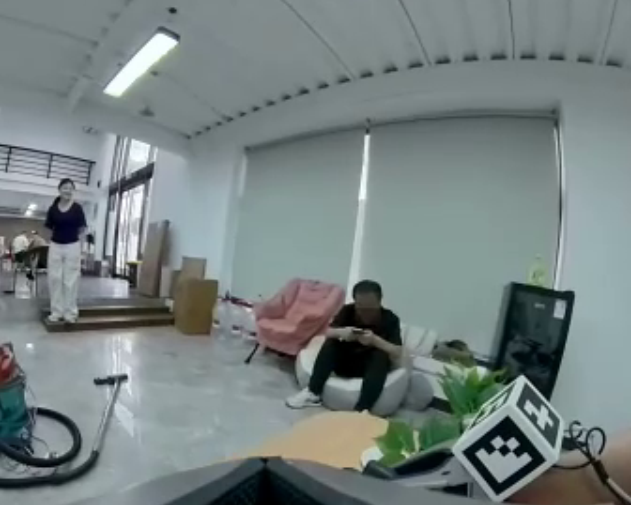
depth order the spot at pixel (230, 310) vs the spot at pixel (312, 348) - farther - the spot at pixel (230, 310)
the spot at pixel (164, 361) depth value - 2.11 m
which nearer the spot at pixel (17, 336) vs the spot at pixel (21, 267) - the spot at pixel (17, 336)
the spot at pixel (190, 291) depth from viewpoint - 3.23 m
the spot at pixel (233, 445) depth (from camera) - 1.16 m
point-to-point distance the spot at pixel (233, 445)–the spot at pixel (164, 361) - 1.32 m
